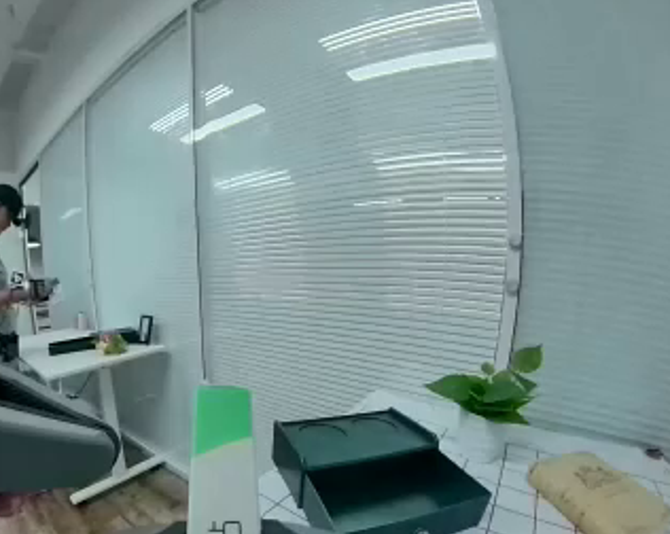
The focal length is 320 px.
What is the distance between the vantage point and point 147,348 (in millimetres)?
1357

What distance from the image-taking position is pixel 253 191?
120.1cm

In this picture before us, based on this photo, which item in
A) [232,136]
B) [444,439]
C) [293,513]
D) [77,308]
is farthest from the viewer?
[77,308]

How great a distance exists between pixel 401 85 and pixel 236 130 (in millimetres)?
628

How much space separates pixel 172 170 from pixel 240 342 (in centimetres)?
88.2

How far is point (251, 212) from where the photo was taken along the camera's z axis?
120.8 centimetres

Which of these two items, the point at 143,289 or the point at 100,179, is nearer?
the point at 143,289

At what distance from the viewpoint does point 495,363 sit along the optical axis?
81.5 centimetres

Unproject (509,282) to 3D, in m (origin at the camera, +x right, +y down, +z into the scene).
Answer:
(0.433, 0.021, 0.816)

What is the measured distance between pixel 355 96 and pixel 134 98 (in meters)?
1.348

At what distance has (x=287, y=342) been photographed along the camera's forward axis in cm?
112.0

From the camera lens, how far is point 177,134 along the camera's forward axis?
1.403 meters

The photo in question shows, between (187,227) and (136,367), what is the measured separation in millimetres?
966

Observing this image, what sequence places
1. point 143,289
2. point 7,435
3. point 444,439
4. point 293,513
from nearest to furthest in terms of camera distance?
point 7,435 → point 293,513 → point 444,439 → point 143,289

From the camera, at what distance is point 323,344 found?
41.51 inches

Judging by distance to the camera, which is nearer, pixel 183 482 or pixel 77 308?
pixel 183 482

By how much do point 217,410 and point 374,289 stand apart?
35.50 inches

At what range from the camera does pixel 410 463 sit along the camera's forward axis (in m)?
0.464

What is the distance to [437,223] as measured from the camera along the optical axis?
0.922 metres

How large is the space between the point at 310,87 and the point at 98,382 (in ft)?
5.003

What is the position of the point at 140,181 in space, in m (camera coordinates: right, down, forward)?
(-0.982, -0.516, 1.541)

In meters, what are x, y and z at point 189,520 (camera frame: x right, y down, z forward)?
(-0.042, 0.079, 0.072)

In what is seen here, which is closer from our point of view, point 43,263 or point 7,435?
point 7,435
